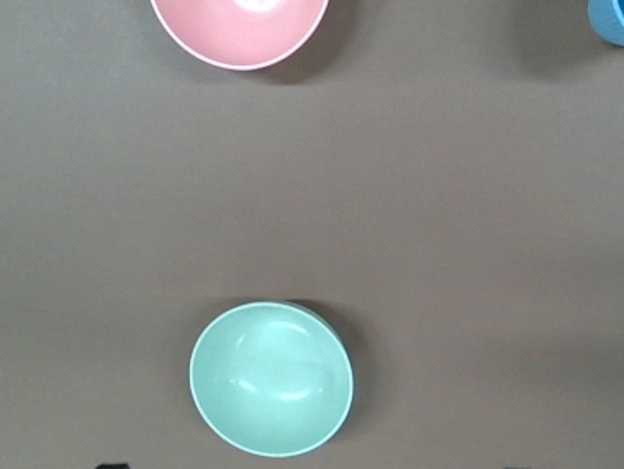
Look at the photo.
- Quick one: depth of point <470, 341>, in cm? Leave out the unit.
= 53.7
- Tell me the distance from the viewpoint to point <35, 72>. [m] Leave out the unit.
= 0.554
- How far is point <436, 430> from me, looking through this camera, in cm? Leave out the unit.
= 55.7
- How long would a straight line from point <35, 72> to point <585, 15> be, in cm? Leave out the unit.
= 45.0
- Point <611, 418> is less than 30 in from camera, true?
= yes
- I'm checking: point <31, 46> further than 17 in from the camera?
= yes
